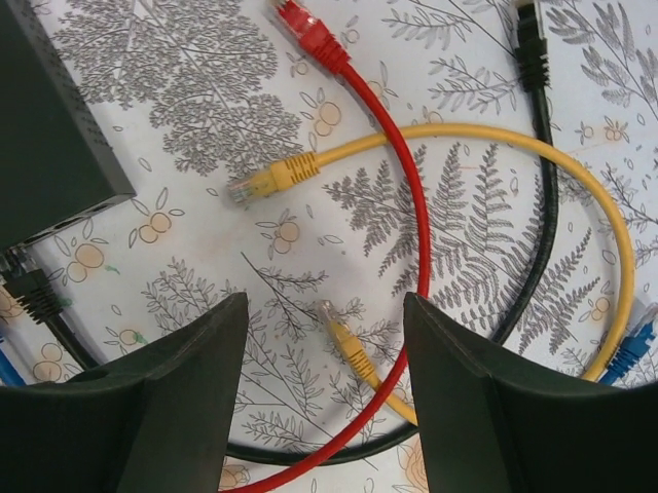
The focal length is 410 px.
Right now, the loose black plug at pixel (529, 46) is sixteen centimetres from the gripper tips.
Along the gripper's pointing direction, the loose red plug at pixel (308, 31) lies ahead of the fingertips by ten centimetres.
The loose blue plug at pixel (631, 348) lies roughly eighteen centimetres from the fingertips.
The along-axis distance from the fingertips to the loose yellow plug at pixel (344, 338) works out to one centimetre.
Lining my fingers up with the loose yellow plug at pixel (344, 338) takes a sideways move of one centimetre right.
